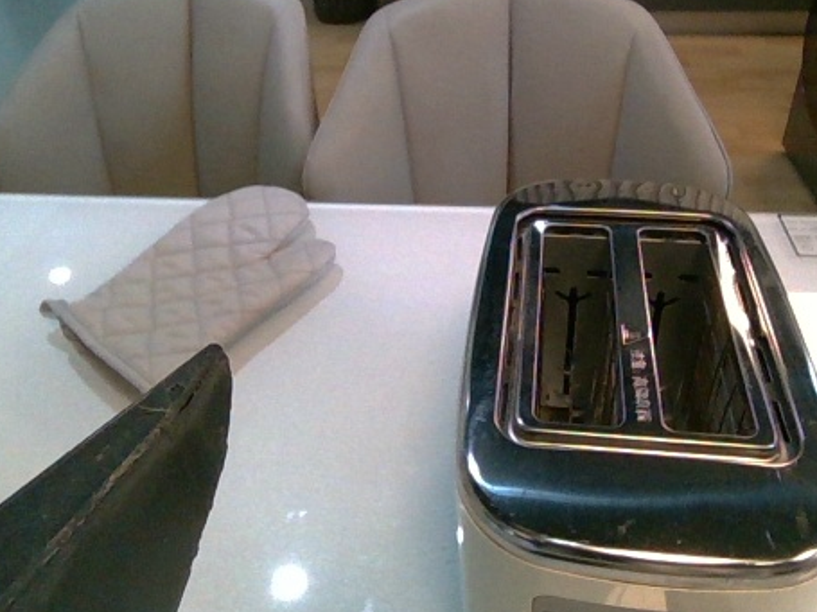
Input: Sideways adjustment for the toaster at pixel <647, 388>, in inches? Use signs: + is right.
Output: 2.7
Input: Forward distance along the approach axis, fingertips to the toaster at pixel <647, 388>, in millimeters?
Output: 150
